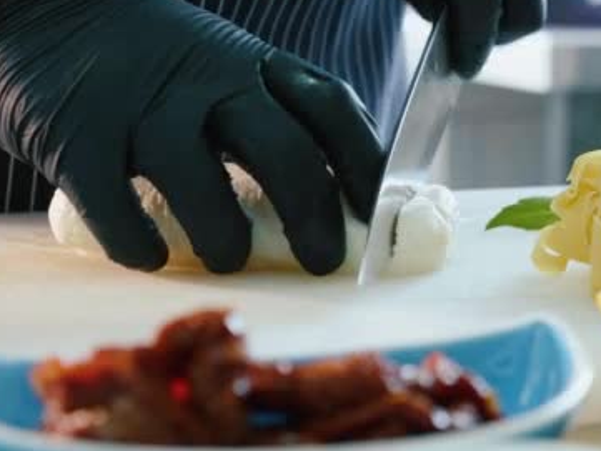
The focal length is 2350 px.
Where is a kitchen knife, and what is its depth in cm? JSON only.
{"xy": [412, 143], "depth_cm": 87.0}
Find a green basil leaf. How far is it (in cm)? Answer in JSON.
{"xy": [525, 215], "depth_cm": 87.2}
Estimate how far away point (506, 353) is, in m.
0.60
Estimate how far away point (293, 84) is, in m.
0.81
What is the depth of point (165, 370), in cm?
54.6
